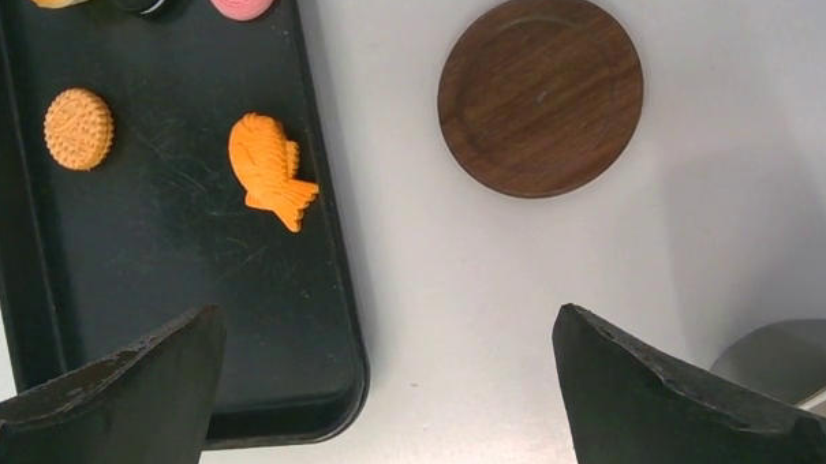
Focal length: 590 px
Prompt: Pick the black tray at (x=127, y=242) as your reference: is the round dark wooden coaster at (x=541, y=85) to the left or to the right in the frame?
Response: right

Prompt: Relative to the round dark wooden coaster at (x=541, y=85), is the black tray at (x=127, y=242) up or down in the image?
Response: down

